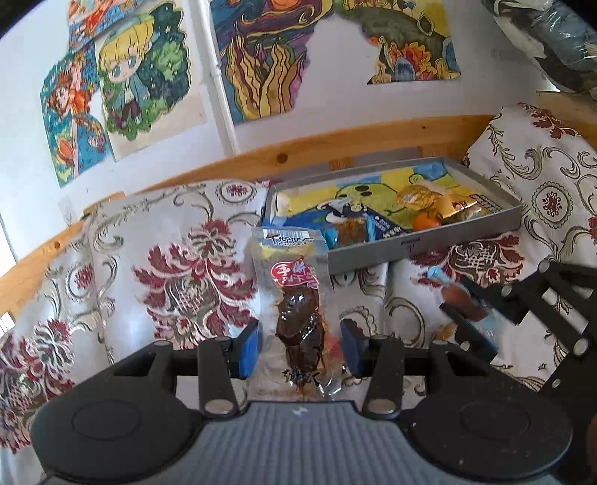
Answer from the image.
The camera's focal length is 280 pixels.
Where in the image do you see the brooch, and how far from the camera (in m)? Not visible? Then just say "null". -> null
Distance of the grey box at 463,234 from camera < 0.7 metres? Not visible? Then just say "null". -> yes
